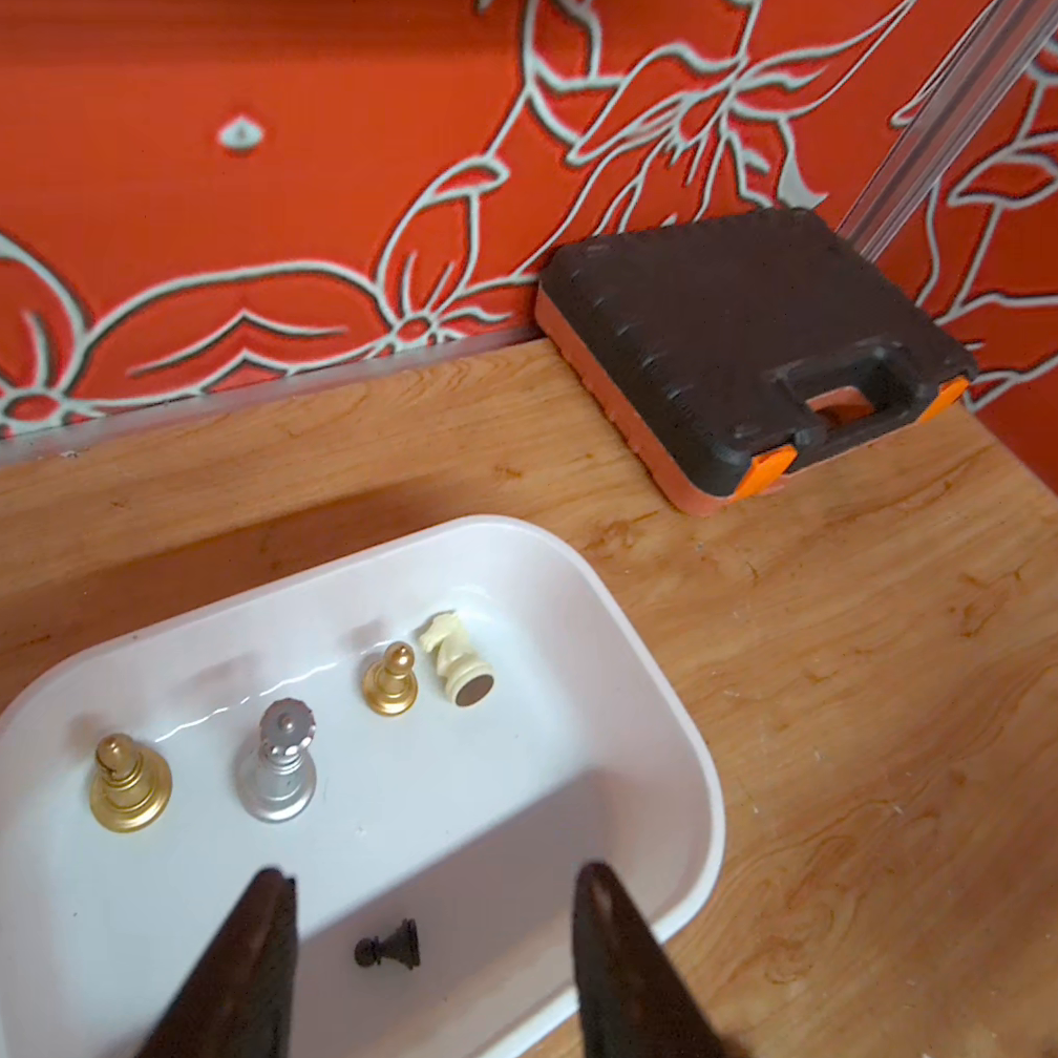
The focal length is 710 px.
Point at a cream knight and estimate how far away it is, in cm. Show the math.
Pixel: (456, 658)
Opposite edges: (434, 615), (478, 701)
Span in the image = √((478 − 434)² + (701 − 615)²) = 97 px
Physical span ≈ 4.4 cm
Depth = focal length × physical span / span in the image = 710 × 4.4 / 97 = 32.2 cm
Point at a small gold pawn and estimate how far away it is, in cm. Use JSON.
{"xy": [390, 680], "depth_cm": 30.7}
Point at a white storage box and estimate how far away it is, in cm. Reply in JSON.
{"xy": [554, 797], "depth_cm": 31.3}
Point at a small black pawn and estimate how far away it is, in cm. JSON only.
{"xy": [386, 948], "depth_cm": 26.3}
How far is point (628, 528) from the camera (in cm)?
41.4
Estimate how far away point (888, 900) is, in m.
0.321
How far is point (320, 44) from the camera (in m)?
0.315
